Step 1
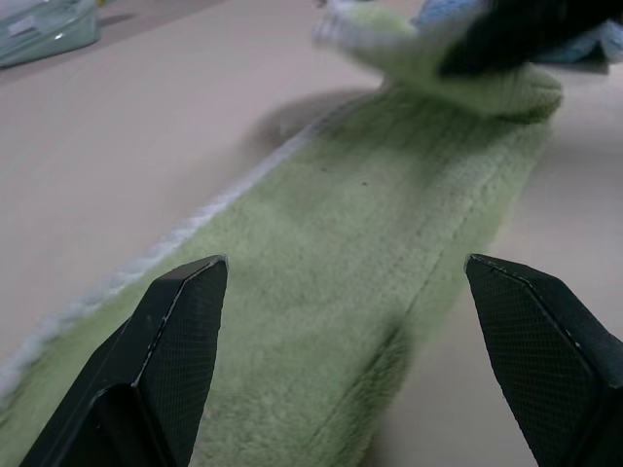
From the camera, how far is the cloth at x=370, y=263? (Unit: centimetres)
approx. 15.0 cm
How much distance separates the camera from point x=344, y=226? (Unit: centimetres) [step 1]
approx. 16.8 cm
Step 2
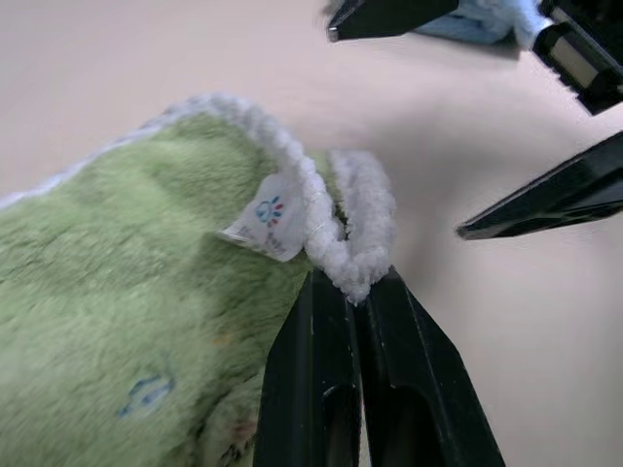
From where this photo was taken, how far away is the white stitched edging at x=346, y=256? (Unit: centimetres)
approx. 8.1 cm
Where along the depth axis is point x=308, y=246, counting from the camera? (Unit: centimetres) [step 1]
approx. 16.0 cm
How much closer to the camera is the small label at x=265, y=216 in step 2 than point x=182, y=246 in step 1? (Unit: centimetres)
5.3 cm
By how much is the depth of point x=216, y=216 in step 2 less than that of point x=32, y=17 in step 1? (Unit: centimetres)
32.0 cm
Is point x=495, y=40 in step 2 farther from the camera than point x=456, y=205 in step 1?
yes
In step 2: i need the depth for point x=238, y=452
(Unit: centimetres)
approx. 9.3 cm
